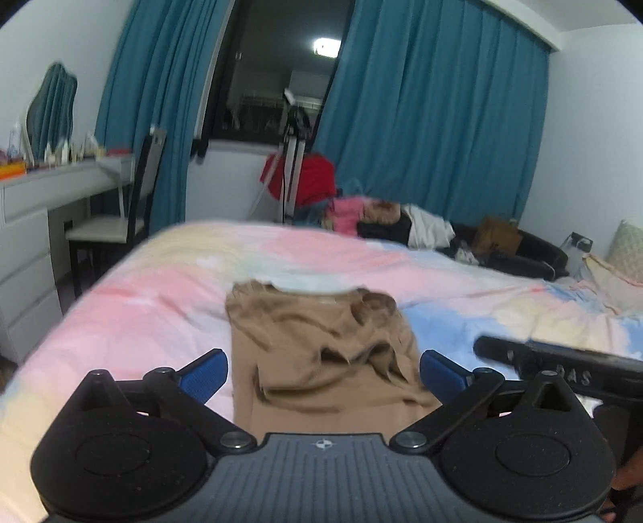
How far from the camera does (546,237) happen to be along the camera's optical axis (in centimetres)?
164.9

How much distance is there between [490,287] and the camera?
30.21 inches

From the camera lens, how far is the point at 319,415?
286mm

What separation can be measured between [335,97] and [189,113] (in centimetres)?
85.4

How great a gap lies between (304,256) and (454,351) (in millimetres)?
377

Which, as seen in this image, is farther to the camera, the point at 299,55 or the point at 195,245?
the point at 299,55

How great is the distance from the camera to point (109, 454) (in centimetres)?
4.5

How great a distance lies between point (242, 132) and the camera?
1700mm

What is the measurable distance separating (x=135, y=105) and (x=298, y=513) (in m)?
2.083

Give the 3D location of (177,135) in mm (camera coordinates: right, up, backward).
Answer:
(-866, 858, -1445)

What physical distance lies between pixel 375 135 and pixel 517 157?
1098mm

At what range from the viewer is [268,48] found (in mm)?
1504

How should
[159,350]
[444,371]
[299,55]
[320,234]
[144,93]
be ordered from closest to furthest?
[444,371]
[159,350]
[320,234]
[144,93]
[299,55]

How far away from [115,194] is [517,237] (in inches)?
102.16

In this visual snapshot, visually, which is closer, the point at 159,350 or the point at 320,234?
the point at 159,350

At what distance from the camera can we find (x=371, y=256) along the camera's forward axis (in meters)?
0.750

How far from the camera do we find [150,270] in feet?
1.538

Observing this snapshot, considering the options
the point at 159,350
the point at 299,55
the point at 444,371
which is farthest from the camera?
the point at 299,55

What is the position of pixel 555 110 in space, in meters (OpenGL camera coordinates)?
(1.688, 1.268, -1.429)

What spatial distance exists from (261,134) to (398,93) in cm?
88.7

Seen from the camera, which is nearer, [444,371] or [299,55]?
[444,371]

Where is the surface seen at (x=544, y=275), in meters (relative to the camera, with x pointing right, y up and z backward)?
(1.174, 0.040, -1.298)

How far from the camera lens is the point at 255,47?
4.888ft
